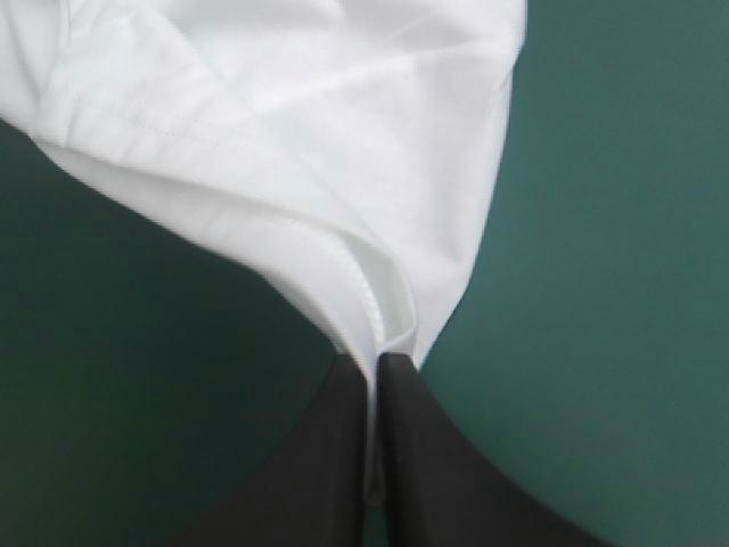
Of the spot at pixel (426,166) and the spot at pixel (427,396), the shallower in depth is the spot at pixel (427,396).
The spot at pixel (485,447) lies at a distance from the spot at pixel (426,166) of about 9 cm.
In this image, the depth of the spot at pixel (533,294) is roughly 18 cm.
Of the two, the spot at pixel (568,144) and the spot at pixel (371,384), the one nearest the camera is the spot at pixel (371,384).
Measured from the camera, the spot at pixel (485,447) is 17 cm away.
